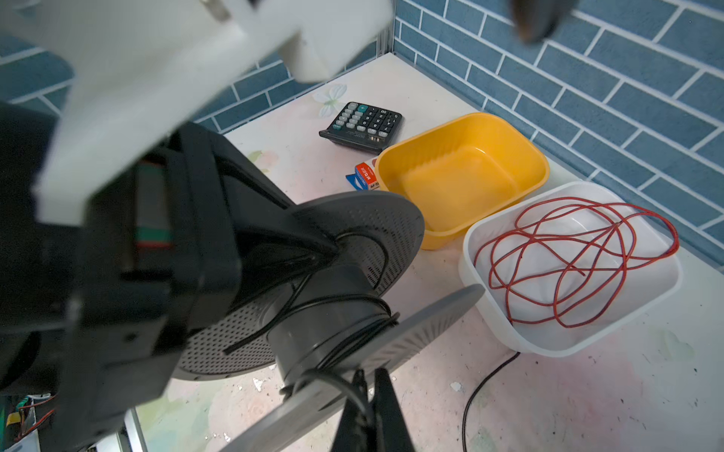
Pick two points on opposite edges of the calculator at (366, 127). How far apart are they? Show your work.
Actual size ≈ 12.0 cm
Edge pixels: (334, 119), (394, 135)
Apparent size = √((394 - 334)² + (135 - 119)²) = 62 px
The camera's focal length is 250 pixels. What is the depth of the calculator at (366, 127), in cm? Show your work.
Depth = focal length · actual size / apparent size = 250 · 12.0 / 62 = 48.4 cm
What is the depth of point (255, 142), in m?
0.494
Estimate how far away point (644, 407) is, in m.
0.293
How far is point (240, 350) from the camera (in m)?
0.175
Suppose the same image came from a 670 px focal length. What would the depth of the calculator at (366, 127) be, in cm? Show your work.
Depth = focal length · actual size / apparent size = 670 · 12.0 / 62 = 129.7 cm
